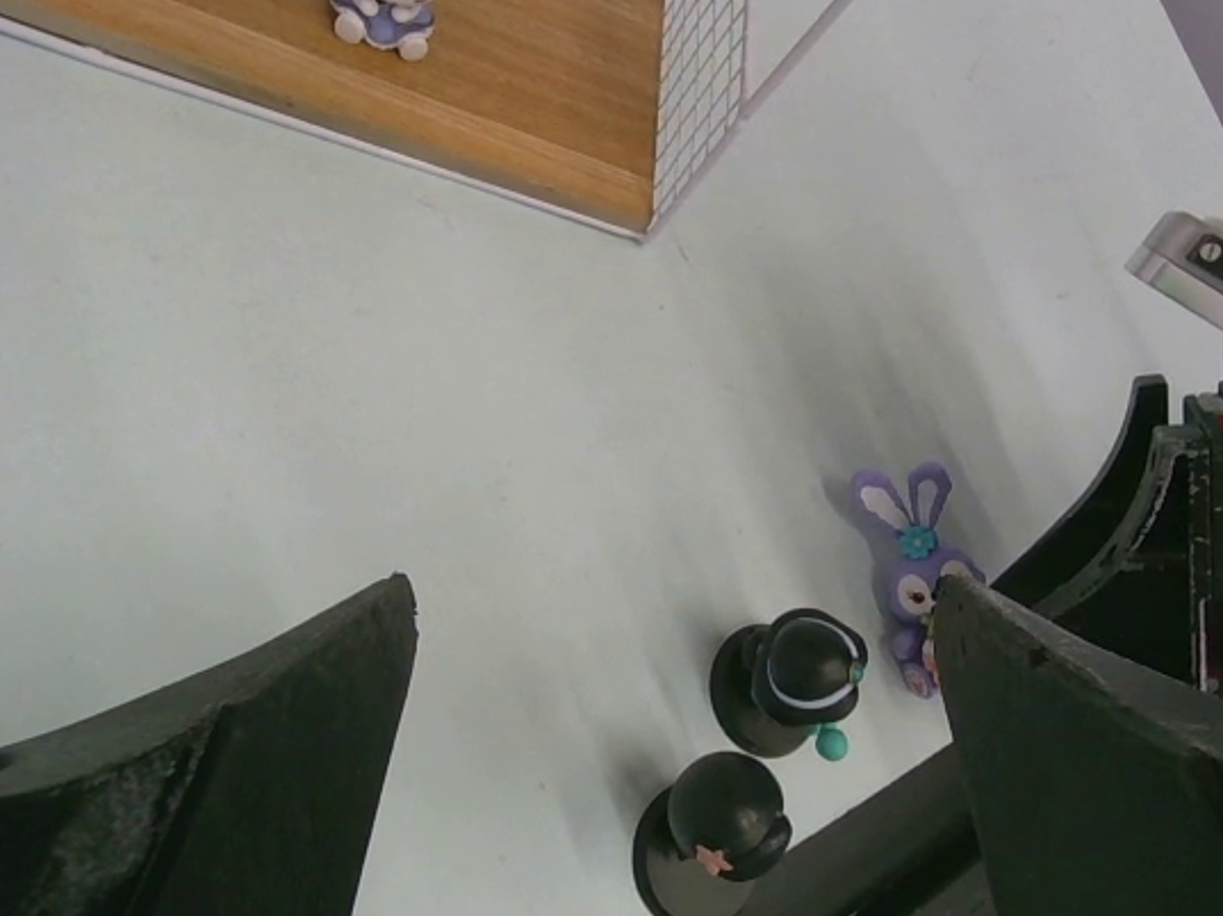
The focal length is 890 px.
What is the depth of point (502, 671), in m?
0.28
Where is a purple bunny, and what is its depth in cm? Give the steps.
Location: (907, 586)
Edges: (880, 587), (973, 565)
Span in pixels = √((973 − 880)² + (587 − 565)²) = 96 px
Real span ≈ 4.0 cm
Distance from the camera = focal length × real span ÷ span in pixels = 890 × 4.0 ÷ 96 = 37.1 cm
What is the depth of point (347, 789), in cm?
12.1
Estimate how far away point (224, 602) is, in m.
0.24
